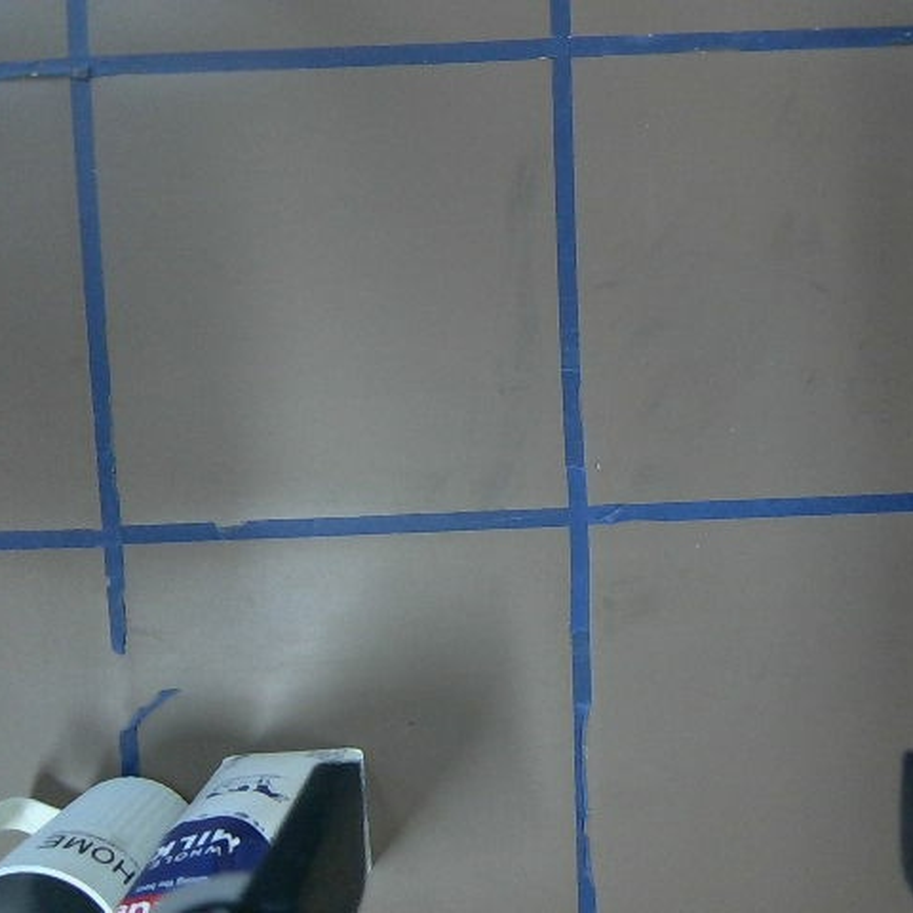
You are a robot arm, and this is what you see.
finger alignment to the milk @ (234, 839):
Left 15.4 centimetres, down 13.2 centimetres.
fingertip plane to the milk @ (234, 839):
20.9 centimetres.
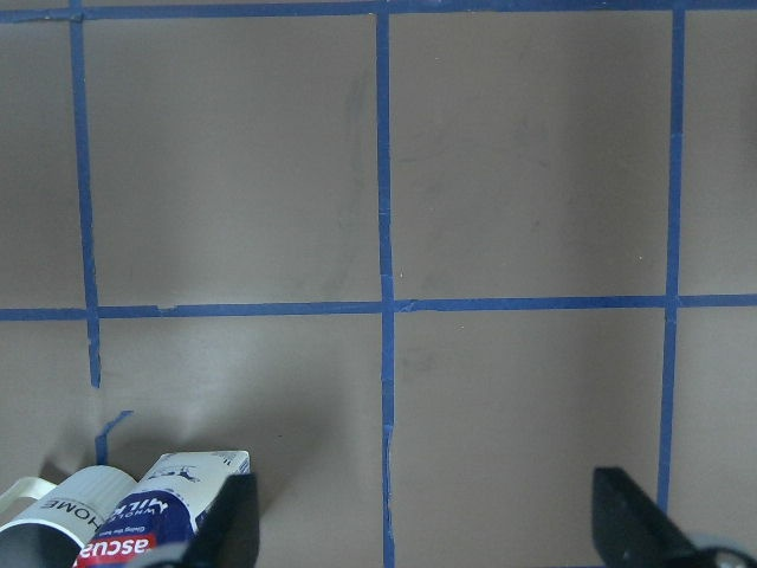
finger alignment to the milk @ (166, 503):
Left 15.9 centimetres, down 11.6 centimetres.
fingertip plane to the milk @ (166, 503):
20.4 centimetres.
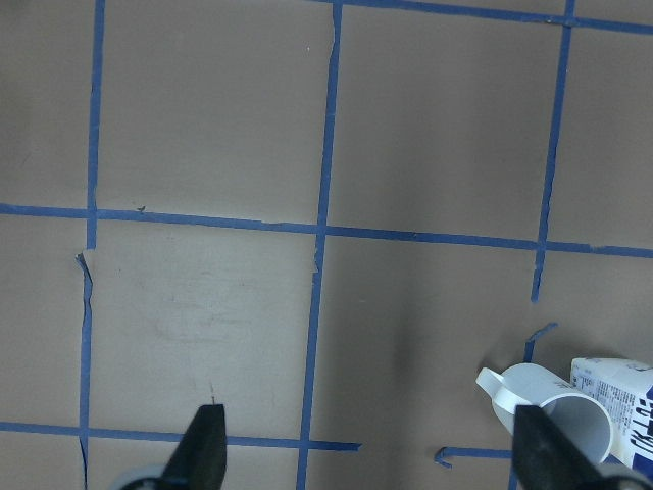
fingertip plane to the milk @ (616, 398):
28.5 centimetres.
